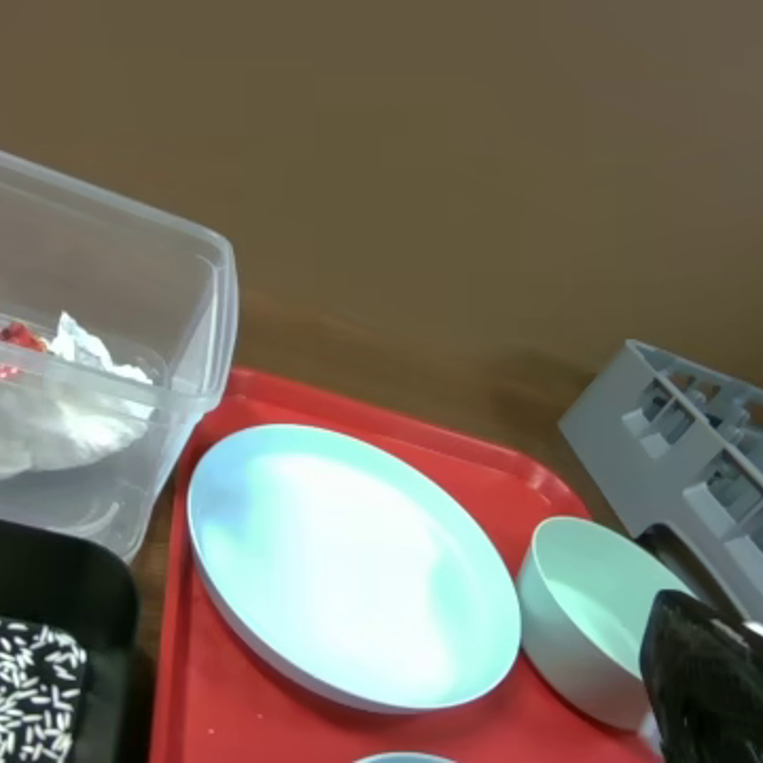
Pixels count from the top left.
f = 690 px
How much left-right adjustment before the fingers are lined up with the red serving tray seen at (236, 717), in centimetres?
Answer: 3.0 centimetres to the left.
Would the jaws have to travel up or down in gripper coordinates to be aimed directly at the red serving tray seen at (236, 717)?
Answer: Down.
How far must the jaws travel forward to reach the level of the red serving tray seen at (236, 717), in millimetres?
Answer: Approximately 112 millimetres.
